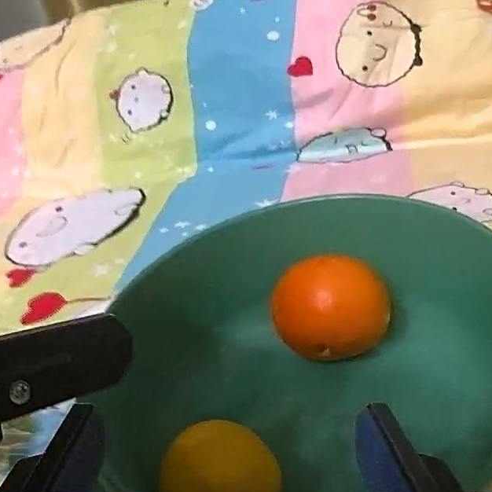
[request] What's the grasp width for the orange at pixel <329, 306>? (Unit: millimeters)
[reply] 63 millimeters
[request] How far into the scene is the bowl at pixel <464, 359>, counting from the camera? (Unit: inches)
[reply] 9.1 inches
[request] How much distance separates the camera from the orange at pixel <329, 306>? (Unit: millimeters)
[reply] 239 millimeters
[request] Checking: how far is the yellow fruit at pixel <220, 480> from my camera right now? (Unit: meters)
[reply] 0.181 meters
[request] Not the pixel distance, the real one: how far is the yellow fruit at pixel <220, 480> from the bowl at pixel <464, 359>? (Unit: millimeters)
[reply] 142 millimeters
